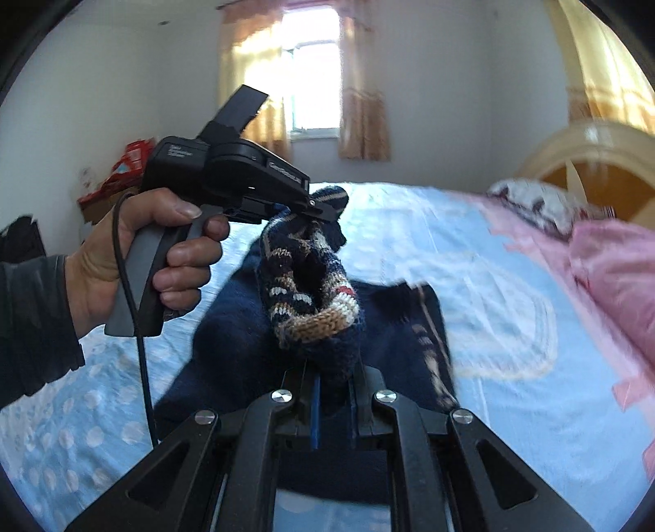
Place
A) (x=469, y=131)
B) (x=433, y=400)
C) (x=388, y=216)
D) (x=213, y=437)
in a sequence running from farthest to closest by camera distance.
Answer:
1. (x=469, y=131)
2. (x=388, y=216)
3. (x=433, y=400)
4. (x=213, y=437)

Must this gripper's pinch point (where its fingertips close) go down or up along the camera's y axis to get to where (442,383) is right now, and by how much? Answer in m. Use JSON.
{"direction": "down", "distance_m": 0.047}

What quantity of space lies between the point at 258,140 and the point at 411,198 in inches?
66.51

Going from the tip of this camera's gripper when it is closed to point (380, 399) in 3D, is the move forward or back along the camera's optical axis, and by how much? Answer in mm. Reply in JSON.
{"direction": "back", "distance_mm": 56}

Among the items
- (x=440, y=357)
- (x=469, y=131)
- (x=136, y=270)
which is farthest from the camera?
(x=469, y=131)

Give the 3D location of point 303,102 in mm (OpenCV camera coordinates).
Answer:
(-216, -1586, 1791)

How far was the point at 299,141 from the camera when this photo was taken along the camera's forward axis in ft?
6.23

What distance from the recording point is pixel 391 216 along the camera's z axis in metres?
0.64

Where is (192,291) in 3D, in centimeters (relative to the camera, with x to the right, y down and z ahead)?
(-8.1, 0.5, 13.5)

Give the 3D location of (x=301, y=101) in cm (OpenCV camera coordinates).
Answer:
(-23.4, -159.3, 179.2)

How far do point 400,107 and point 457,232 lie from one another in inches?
68.73

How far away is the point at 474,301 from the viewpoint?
303mm

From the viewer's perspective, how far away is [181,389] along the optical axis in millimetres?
178

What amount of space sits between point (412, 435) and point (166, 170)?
165 mm

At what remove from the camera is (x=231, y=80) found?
1633mm

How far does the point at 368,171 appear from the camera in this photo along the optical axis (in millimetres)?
1933

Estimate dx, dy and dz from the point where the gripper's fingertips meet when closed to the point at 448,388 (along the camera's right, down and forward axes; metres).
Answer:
(0.098, 0.050, 0.049)

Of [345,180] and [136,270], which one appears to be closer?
[136,270]

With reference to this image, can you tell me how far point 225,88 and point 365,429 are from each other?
263.7 centimetres

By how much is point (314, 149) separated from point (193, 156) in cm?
209.3

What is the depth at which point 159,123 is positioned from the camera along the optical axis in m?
1.91

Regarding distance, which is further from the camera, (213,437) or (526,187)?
(526,187)

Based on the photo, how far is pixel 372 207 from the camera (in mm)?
724

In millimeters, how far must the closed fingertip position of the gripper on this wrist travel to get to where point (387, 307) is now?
158

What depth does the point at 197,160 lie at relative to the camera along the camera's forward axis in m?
0.12

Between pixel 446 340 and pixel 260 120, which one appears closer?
pixel 446 340

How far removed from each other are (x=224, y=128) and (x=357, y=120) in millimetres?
1968
